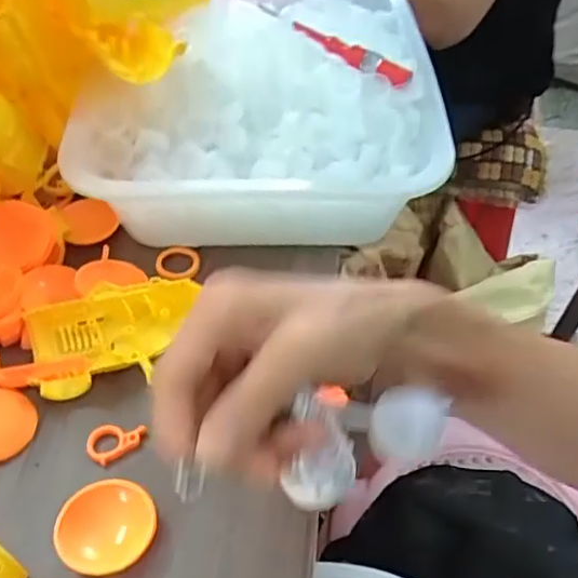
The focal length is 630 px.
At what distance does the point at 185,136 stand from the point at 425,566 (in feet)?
1.434

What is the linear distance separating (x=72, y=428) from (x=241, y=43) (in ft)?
1.100

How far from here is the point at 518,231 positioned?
5.212 feet

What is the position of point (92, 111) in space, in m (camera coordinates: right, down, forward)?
(-0.159, -0.143, 0.519)

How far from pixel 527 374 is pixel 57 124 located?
16.45 inches

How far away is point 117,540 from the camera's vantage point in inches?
13.69

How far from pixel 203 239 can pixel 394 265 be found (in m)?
0.540

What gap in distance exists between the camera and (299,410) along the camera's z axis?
0.860 ft

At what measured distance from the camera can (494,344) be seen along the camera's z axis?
1.006 ft

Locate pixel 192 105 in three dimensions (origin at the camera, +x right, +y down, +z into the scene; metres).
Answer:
(-0.079, -0.150, 0.525)

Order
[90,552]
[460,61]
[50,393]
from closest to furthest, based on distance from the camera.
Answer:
[90,552]
[50,393]
[460,61]

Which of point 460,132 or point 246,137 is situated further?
point 460,132

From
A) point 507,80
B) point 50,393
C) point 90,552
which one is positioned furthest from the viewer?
point 507,80

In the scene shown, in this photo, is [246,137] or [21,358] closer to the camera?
[21,358]

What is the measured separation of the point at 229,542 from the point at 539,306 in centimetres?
68.7

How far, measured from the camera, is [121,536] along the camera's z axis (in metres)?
0.349

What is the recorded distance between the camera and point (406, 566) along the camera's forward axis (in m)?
0.571

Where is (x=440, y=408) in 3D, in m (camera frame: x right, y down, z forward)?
(0.063, 0.050, 0.261)

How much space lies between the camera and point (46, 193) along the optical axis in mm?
550

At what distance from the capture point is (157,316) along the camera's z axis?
18.44 inches

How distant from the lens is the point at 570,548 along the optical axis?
1.939 ft

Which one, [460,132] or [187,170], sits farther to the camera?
[460,132]

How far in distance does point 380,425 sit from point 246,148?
12.18 inches
